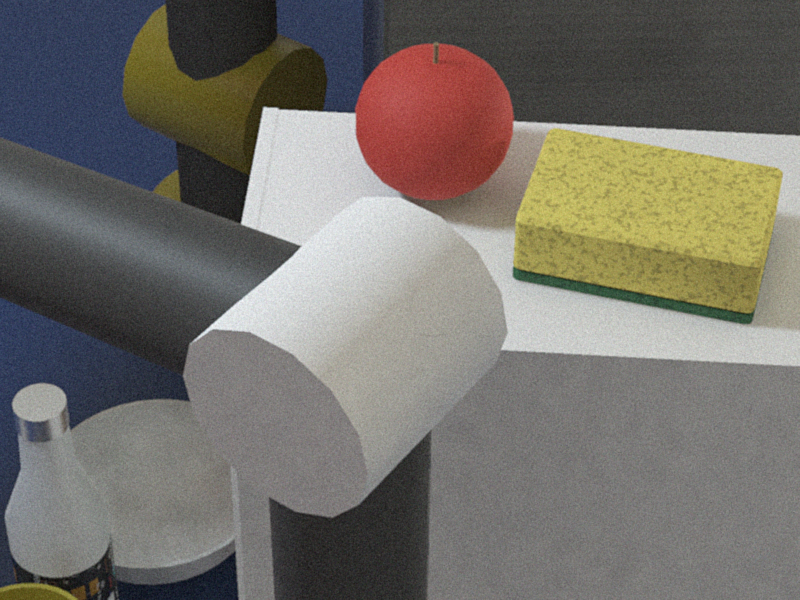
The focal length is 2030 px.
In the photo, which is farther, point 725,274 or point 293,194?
point 293,194

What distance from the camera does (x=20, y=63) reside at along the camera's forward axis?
1770mm

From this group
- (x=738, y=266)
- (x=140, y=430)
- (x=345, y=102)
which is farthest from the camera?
(x=345, y=102)

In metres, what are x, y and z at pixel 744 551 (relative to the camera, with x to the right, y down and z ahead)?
(0.164, 0.119, 0.966)

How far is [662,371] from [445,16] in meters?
0.373

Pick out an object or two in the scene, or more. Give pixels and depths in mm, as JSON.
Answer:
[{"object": "bowl", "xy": [159, 489], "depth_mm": 1399}]

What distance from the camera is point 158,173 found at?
5.448ft

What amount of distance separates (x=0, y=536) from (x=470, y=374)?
84.7 centimetres

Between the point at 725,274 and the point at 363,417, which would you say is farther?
the point at 725,274

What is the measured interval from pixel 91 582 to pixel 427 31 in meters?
0.384

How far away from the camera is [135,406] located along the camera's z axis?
1.394m

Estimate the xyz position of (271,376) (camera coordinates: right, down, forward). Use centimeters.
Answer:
(-3.5, 2.1, 55.5)

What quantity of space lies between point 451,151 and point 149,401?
53.3 cm

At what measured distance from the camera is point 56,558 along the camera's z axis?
1.187m

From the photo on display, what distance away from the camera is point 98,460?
1393 mm

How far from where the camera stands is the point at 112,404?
1465mm

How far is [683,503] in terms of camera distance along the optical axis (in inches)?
37.26

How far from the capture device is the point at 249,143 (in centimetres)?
145.0
